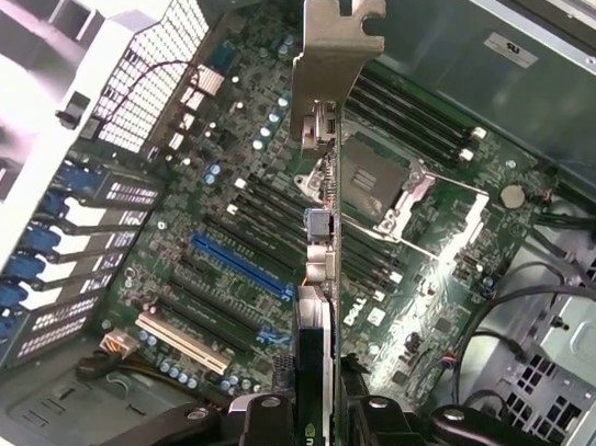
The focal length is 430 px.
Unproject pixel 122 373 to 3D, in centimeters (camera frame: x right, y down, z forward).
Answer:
(-14.4, 12.4, 34.9)

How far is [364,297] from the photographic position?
0.367 meters

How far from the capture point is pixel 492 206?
14.35 inches

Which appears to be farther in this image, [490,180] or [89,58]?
[490,180]

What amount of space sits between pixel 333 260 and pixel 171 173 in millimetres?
262

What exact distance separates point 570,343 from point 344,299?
166 mm

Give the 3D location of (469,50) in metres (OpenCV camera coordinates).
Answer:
(0.110, -0.111, 0.280)

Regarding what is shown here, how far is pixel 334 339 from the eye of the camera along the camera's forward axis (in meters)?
0.135

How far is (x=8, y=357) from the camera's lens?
0.882 feet

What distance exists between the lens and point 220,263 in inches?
14.57

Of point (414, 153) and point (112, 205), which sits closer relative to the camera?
point (112, 205)

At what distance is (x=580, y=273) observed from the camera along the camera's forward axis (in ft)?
1.201

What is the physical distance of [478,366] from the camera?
14.88 inches

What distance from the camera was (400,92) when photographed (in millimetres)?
363

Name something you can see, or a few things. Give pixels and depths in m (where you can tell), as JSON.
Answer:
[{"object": "processor socket", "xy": [374, 183], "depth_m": 0.365}, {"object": "bracket", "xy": [332, 46]}, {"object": "gpu", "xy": [318, 287]}]

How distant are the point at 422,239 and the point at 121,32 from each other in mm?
267

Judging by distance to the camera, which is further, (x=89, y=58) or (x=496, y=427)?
(x=89, y=58)

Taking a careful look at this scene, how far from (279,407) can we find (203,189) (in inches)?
11.39
